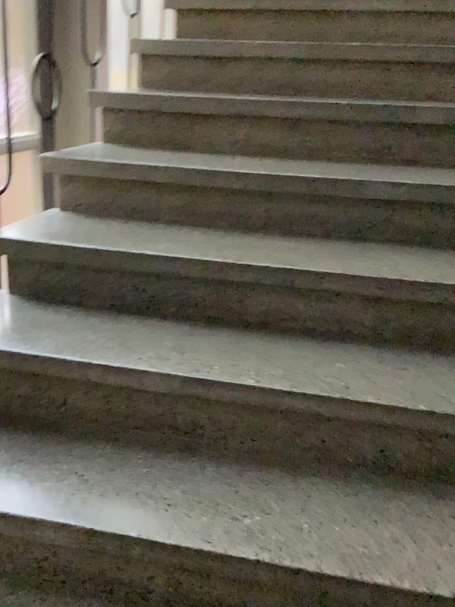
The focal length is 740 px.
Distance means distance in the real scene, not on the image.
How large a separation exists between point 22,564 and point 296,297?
2.66ft

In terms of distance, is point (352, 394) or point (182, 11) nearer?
point (352, 394)

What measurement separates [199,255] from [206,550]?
0.74 metres

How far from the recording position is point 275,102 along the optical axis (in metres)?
2.32

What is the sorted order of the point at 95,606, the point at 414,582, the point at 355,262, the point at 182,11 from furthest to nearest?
the point at 182,11
the point at 355,262
the point at 95,606
the point at 414,582

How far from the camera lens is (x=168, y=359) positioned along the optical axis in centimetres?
150

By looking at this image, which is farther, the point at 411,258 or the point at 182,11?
the point at 182,11

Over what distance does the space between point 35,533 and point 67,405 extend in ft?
1.11

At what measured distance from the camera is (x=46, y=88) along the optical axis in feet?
6.90

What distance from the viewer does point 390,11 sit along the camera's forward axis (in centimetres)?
261

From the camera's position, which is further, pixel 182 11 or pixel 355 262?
pixel 182 11

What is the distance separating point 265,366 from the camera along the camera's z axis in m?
1.49

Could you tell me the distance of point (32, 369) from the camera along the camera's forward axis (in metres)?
1.53

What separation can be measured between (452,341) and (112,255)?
791 millimetres

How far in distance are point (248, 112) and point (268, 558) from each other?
151cm

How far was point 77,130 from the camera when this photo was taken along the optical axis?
2176 millimetres

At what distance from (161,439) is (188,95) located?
1236mm

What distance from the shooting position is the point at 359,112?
7.29ft

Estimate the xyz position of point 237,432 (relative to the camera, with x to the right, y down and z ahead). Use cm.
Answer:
(2, 26, 147)

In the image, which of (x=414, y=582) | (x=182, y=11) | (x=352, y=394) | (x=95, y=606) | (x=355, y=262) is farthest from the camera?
(x=182, y=11)

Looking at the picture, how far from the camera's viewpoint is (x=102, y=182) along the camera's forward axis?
2033 millimetres

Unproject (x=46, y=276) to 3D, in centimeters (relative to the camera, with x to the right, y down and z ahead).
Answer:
(-44, -7, 179)

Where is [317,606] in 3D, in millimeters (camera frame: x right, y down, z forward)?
(148, 497, 1206)
